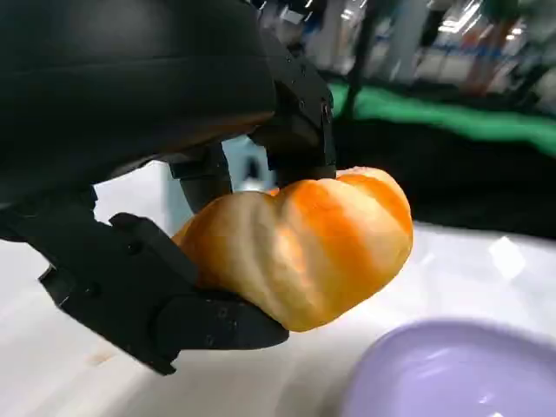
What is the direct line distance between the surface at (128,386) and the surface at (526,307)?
32.6 centimetres
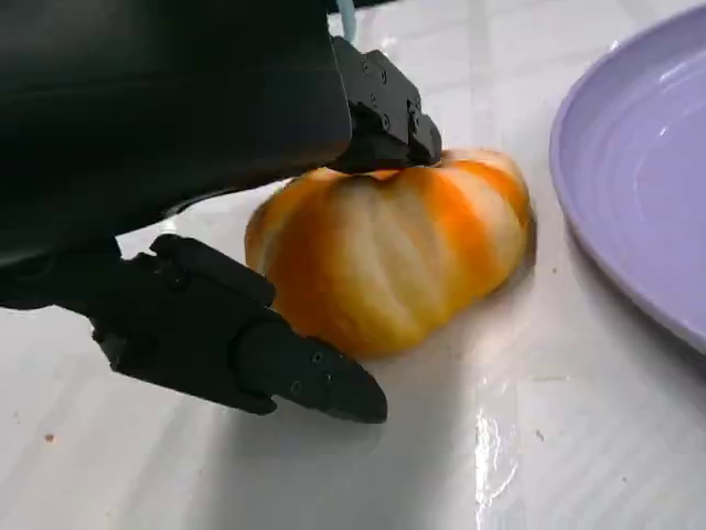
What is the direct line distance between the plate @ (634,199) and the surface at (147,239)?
24.7 centimetres
